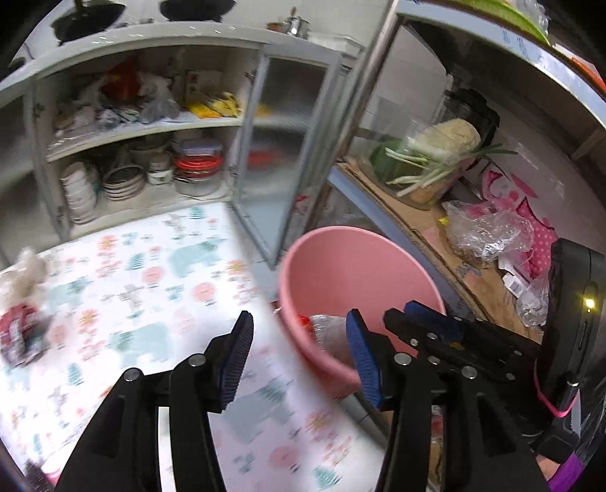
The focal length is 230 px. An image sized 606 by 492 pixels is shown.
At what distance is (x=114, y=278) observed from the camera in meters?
0.187

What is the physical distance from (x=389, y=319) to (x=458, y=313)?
23.4 cm

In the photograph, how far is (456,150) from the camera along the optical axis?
0.978 ft

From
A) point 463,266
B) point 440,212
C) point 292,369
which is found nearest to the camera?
point 292,369

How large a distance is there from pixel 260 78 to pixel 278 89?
12.9 centimetres

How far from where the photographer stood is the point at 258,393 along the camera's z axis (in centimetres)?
16.8

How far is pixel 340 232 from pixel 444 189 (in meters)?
0.241

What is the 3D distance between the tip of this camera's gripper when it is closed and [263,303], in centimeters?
9.9

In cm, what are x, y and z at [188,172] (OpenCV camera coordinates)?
(-46.0, -34.2, 82.5)

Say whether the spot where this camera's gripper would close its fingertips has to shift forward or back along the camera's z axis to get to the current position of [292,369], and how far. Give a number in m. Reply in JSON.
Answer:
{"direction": "forward", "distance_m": 0.054}

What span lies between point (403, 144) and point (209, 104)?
77.8cm

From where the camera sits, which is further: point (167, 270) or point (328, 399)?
point (167, 270)

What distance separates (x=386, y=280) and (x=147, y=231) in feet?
1.148

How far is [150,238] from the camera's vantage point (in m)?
0.228

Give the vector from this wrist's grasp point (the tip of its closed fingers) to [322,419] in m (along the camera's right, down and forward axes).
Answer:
(0.018, 0.099, 0.027)

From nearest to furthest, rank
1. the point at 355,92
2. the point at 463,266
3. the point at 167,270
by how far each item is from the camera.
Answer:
the point at 167,270
the point at 463,266
the point at 355,92

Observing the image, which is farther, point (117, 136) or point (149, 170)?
point (149, 170)

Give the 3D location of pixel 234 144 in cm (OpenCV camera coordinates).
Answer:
(-26.5, -44.8, 82.5)

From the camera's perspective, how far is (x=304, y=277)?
0.324 metres

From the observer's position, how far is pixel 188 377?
67mm

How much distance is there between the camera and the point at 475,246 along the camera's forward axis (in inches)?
11.22

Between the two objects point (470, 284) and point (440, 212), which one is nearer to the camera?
point (470, 284)

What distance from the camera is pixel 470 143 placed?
1.005 ft

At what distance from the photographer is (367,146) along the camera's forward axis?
393mm

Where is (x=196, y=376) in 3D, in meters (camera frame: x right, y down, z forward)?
(-0.037, 0.042, 0.069)

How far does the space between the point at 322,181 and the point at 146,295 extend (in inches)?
15.85

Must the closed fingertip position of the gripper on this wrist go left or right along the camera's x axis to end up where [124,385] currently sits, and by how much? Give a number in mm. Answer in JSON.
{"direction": "left", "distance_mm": 63}
